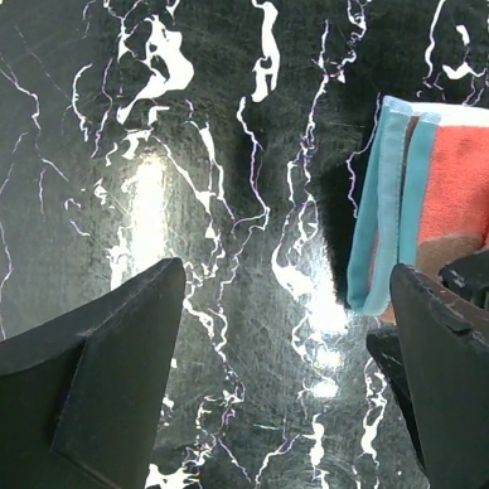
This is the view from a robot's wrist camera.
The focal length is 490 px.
Relative to my fingertips, how far to the side is the towel @ (464,179)? In centimetres, please. A rough figure will do. Tell me briefly. It's 10 cm right.
Is the gripper going to be short of the towel @ (464,179) even after moving 7.5 cm in the direction it points? Answer yes or no. yes
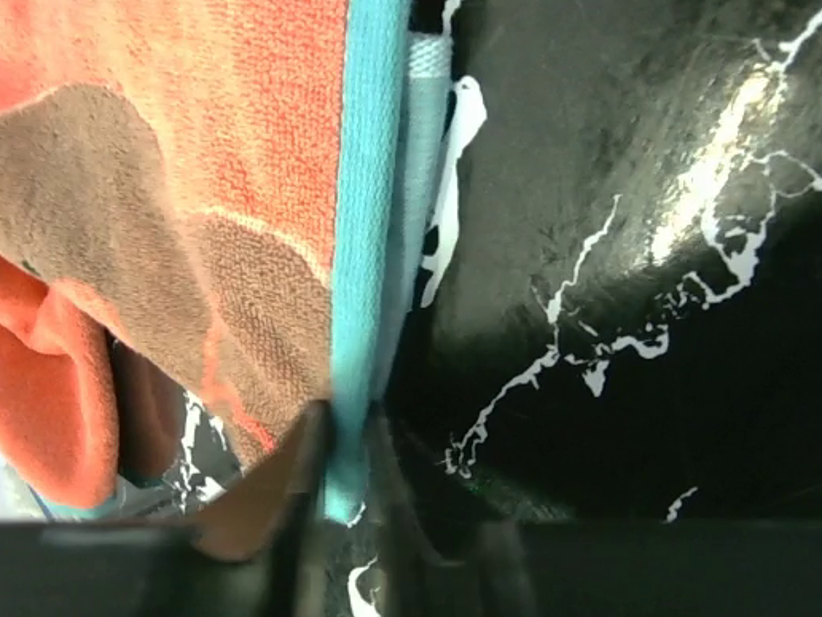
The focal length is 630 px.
Relative to my fingertips, how far to the side is the towel @ (134,142)? In centimetres, please. A rough figure will do. Tell me briefly. It's 6 cm left.
Is the gripper going to be short of the towel @ (134,142) even after moving 3.3 cm in the direction it points? Answer yes or no. yes
